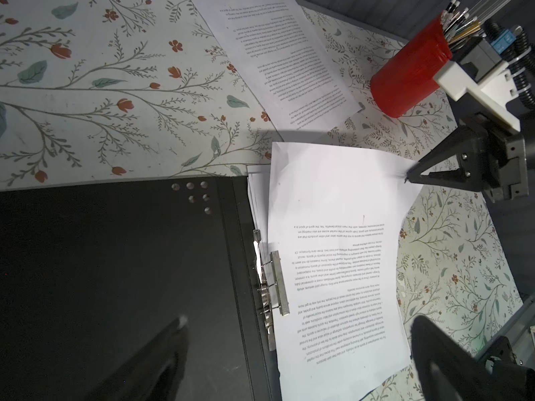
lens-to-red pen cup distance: 17 in.
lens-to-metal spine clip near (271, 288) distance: 11 in.
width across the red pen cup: 4 in.
